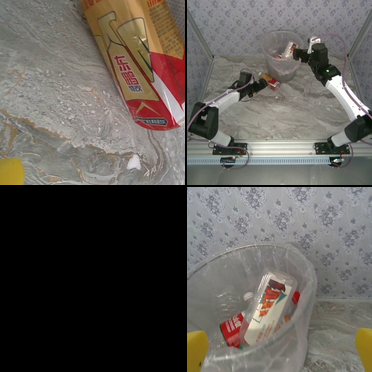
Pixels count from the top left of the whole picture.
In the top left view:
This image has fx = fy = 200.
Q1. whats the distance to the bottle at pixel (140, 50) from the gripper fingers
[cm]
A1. About 9 centimetres

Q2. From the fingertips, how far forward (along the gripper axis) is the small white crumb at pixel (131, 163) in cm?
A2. About 10 centimetres

